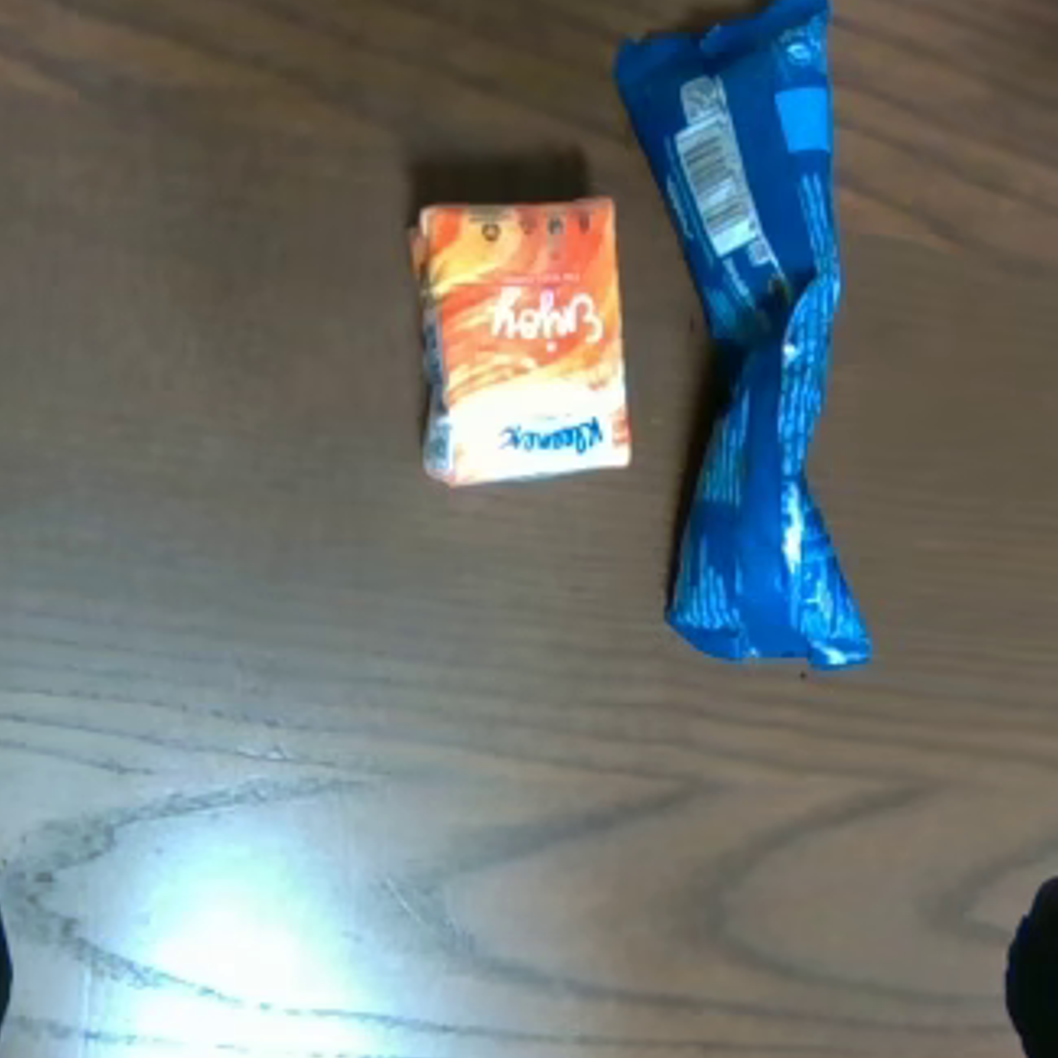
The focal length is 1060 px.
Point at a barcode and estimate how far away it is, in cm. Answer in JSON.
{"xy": [714, 174], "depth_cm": 29.2}
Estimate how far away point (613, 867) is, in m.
0.34
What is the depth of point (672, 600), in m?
0.33
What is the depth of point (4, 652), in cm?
28.5
